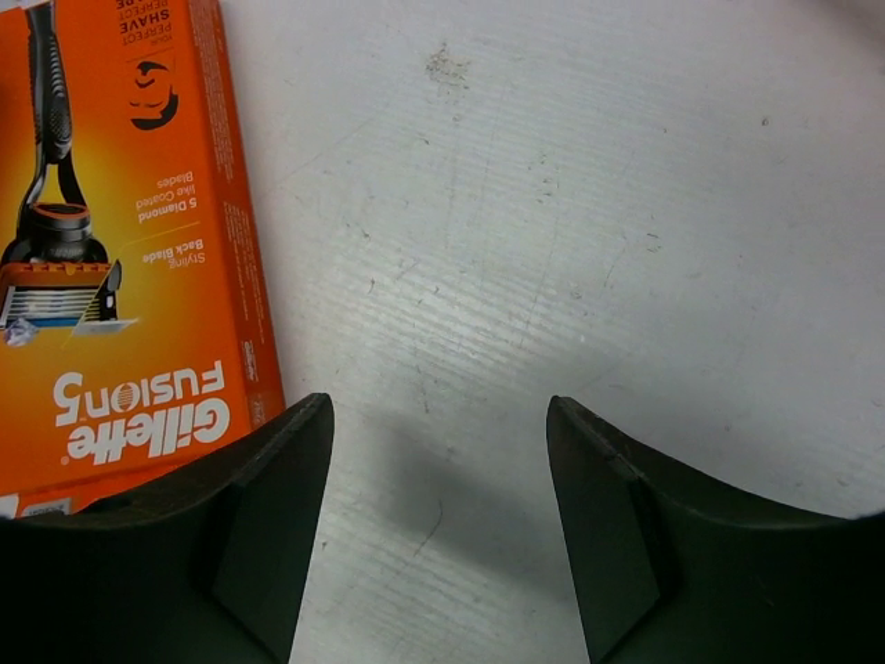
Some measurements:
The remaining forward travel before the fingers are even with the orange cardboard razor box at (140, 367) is 2cm.
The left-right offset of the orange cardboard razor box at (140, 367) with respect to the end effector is 9cm to the left.
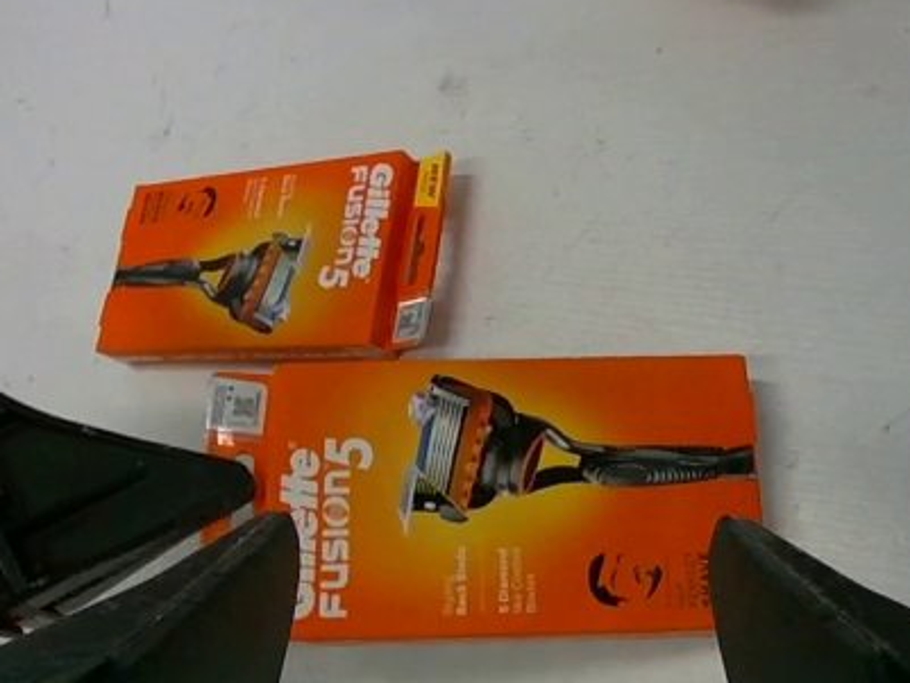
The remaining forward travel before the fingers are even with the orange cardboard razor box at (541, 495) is 10cm.
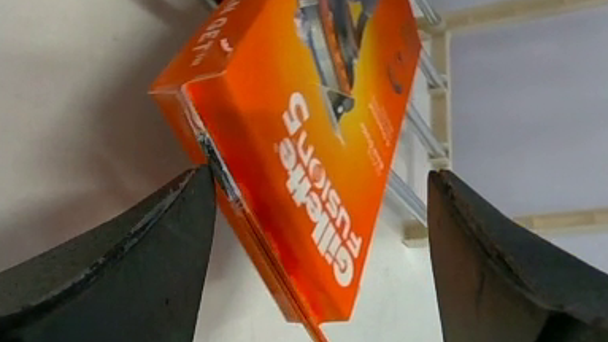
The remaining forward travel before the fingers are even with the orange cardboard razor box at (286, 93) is 4cm.
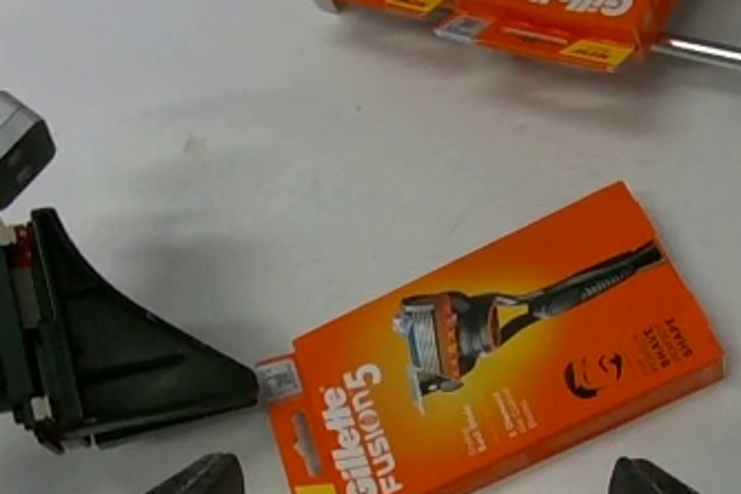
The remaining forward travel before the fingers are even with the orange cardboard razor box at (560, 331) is 17cm.
